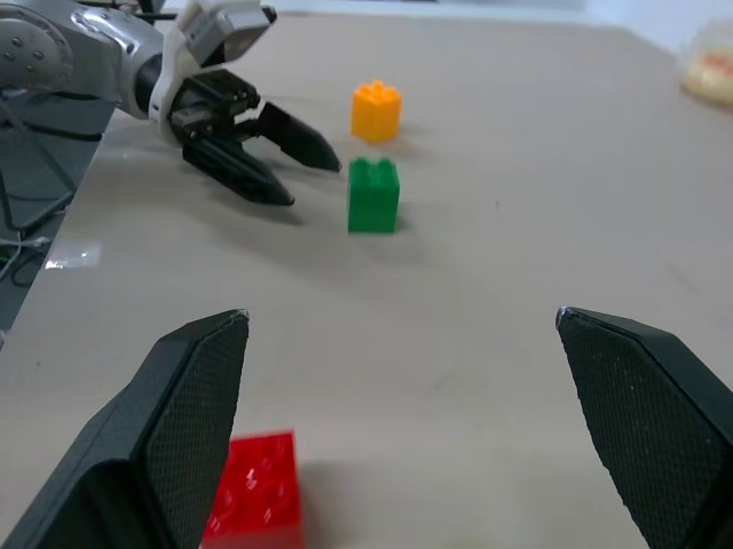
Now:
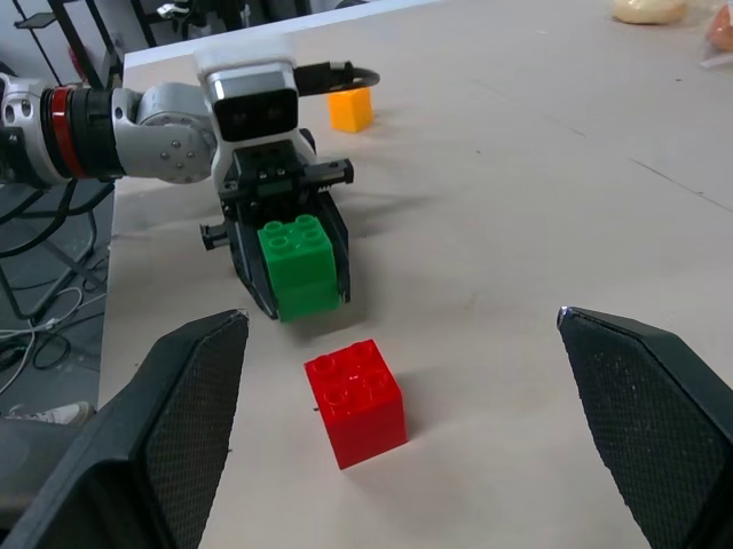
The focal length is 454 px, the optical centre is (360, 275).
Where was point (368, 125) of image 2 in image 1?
[389, 139]
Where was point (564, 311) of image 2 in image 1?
on the gripper
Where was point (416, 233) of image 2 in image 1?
[400, 282]
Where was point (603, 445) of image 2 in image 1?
on the gripper
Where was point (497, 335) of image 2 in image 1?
[450, 438]
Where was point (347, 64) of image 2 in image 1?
moved
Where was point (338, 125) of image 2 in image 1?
[357, 131]
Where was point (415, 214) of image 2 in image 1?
[406, 258]
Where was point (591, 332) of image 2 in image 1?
on the gripper
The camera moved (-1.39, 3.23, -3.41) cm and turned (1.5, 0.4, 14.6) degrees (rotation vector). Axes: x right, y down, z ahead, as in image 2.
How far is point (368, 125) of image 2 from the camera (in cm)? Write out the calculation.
In image 1: (389, 139)
Lens distortion: small
Corrected for the turn = (389, 139) rotated by (-1.5, -0.4, -14.6) degrees = (352, 149)
Parallax in y = 149 - 125 = 24 px
Pixels from centre = 149 - 275 = -126 px
Depth = (focal length * move down - pixels from centre * move ahead) / parallax = (454 * 3.23 - (-126) * (-3.41)) / 24 = (1466.42 - 429.66) / 24 = 1036.76 / 24 = 43.2 cm
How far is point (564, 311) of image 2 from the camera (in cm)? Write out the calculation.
In image 1: it moves with the camera, so can't triangulate
Estimated depth ~ 9.7 cm
